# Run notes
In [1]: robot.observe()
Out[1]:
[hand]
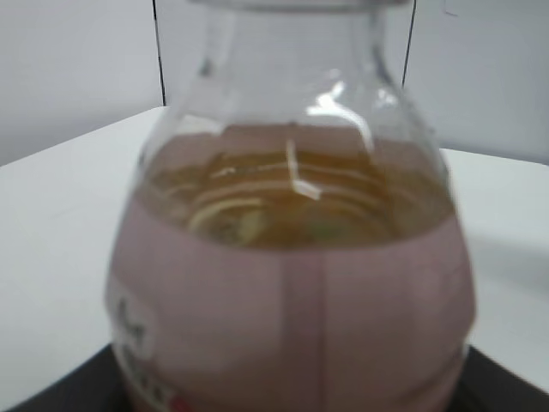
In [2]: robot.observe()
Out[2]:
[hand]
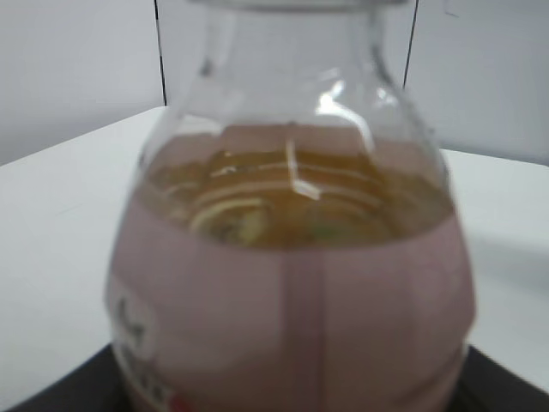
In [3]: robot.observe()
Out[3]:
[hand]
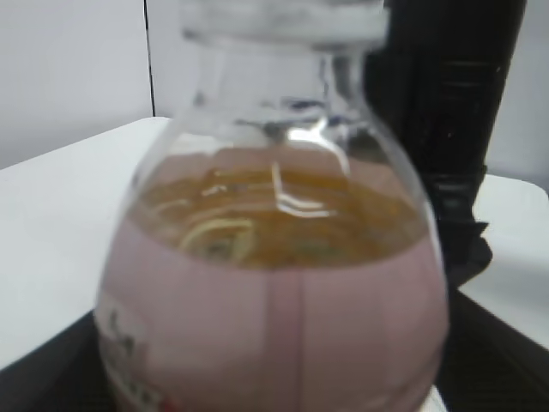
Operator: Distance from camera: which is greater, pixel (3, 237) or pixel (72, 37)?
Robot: Pixel (72, 37).
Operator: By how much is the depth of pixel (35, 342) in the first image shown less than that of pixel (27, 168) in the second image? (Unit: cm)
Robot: 16.6 centimetres.
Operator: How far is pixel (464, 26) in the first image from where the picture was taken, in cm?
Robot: Approx. 40.5 centimetres.
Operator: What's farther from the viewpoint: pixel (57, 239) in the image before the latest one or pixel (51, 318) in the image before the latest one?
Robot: Pixel (57, 239) in the image before the latest one.
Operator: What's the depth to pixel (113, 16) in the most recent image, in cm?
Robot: Approx. 50.0 centimetres.
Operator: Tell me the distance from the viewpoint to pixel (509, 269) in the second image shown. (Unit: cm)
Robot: Approx. 27.4 centimetres.
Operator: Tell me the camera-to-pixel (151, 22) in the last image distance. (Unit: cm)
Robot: Approx. 54.5 centimetres.
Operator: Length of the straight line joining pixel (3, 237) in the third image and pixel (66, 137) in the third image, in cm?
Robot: Approx. 22.1 centimetres.
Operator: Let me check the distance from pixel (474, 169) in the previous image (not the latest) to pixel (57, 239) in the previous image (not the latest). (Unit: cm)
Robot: Approx. 36.9 centimetres.
